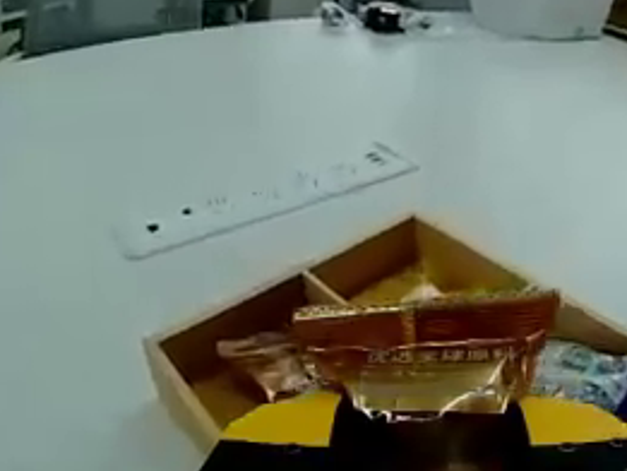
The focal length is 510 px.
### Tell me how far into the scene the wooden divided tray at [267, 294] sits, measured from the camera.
Approx. 275 mm

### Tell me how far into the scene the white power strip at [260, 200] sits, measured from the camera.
Approx. 427 mm

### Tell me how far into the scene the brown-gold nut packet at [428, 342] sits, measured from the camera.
Approx. 111 mm

